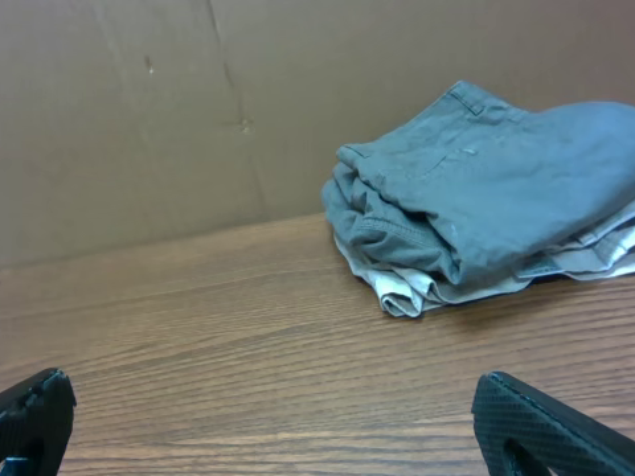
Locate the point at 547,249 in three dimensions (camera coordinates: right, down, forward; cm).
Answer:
(19.4, 0.9, 38.5)

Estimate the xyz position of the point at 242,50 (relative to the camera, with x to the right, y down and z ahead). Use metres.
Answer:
(-0.098, -0.244, 0.548)

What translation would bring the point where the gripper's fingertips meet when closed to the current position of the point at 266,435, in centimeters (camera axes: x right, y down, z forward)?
(-2.7, 10.8, 21.1)

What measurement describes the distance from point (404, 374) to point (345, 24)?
42.7 cm

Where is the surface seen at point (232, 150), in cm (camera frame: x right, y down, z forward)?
(-12.3, -12.6, 60.7)

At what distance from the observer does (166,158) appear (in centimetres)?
60.6

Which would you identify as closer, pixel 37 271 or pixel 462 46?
pixel 462 46

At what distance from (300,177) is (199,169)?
0.150 m

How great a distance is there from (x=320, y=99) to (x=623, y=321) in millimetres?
411

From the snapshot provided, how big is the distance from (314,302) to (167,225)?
323 millimetres

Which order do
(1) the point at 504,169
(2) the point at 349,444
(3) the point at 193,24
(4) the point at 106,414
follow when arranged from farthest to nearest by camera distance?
(3) the point at 193,24
(1) the point at 504,169
(4) the point at 106,414
(2) the point at 349,444

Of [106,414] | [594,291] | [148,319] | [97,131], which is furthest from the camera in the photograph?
[97,131]

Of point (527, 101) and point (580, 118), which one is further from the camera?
point (527, 101)

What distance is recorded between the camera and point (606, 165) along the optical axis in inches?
15.32

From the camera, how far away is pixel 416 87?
22.89 inches

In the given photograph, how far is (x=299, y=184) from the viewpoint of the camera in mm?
636

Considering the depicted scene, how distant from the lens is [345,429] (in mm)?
301

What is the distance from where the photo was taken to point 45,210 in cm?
63.2

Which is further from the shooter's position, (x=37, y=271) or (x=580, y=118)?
(x=37, y=271)

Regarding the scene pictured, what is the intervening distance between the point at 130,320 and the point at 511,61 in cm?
56.9

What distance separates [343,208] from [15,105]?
1.578 ft

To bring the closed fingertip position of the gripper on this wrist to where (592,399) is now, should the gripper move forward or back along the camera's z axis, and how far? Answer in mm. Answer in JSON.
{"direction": "forward", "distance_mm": 200}

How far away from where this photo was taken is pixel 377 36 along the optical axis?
1.808 feet

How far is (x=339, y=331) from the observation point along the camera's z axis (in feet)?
1.297

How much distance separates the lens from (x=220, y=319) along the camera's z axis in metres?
0.441

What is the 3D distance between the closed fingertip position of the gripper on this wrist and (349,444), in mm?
224

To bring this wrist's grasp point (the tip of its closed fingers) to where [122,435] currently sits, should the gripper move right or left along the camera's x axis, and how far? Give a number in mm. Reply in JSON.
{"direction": "left", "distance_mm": 144}
